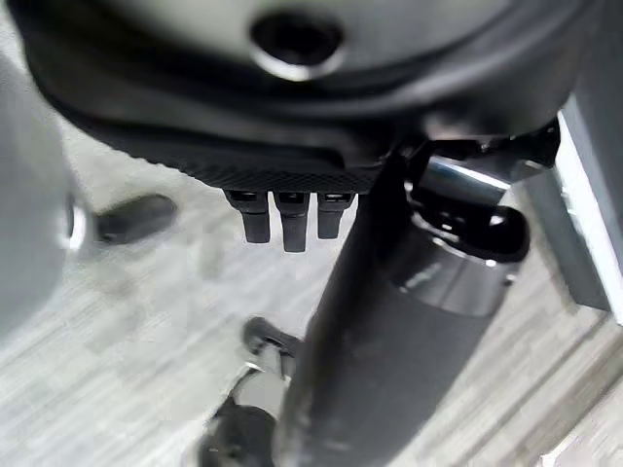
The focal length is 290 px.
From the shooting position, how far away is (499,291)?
66 mm

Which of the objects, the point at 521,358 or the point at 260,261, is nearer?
the point at 260,261

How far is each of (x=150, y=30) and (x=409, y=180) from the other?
0.052m

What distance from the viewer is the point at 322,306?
91mm

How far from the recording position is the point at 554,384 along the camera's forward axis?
0.899 m

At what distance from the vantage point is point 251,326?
0.606 m

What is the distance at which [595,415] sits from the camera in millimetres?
971

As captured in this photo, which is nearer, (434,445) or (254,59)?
(254,59)

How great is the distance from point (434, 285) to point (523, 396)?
1.064 m

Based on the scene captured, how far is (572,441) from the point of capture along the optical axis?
37.30 inches

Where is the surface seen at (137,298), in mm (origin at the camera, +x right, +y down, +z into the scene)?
(-348, 100, 553)

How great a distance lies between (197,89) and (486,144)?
2.18 inches

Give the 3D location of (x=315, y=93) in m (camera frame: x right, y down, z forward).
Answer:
(-0.002, -0.026, 0.051)

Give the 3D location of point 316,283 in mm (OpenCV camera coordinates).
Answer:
(-18, 86, 644)

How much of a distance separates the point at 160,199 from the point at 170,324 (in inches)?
9.33

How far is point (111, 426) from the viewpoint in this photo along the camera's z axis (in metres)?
0.557

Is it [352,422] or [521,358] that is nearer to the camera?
[352,422]

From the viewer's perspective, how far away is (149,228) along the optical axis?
0.543 metres

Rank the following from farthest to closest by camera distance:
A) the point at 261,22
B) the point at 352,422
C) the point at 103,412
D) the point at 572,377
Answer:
the point at 572,377 → the point at 103,412 → the point at 352,422 → the point at 261,22

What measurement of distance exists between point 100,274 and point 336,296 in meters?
0.609

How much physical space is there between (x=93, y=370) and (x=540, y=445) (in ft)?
3.957

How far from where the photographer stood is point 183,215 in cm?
56.3

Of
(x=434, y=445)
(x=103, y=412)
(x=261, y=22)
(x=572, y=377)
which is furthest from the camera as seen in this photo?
(x=572, y=377)
